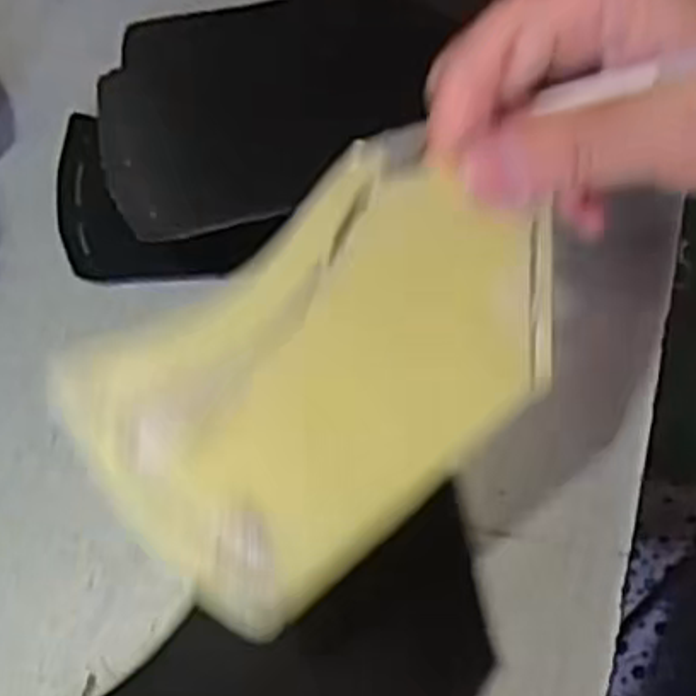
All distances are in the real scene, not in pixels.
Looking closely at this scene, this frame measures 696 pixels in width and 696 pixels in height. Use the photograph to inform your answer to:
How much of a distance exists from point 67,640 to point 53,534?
0.031 m

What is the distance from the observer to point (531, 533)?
0.281 m

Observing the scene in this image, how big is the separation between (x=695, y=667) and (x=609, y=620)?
0.482 feet

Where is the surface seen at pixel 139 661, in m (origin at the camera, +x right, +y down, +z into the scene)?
(-0.052, 0.079, 0.262)

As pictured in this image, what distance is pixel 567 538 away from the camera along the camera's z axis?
0.280 meters

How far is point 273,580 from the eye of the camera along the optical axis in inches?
9.59

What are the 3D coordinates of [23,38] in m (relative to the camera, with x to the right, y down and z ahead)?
(-0.120, -0.115, 0.405)

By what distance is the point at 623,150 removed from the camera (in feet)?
0.880

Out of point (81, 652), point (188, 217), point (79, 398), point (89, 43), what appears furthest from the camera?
point (89, 43)

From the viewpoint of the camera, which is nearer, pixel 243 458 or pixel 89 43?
pixel 243 458

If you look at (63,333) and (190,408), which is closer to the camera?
(190,408)

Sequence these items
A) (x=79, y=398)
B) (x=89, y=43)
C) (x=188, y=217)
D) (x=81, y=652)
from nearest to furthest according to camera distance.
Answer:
(x=79, y=398), (x=81, y=652), (x=188, y=217), (x=89, y=43)

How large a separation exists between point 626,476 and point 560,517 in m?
0.024

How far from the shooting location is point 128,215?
33.6 cm

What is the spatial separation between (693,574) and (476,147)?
256mm

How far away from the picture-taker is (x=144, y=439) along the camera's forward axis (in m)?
0.241

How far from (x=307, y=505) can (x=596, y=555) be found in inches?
3.30

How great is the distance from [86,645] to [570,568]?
128mm

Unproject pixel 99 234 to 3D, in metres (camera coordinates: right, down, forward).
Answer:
(-0.079, -0.036, 0.341)

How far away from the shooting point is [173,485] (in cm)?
24.2

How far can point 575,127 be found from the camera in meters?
0.270

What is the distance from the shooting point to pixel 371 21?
0.395 m

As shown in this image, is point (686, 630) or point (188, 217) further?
point (686, 630)
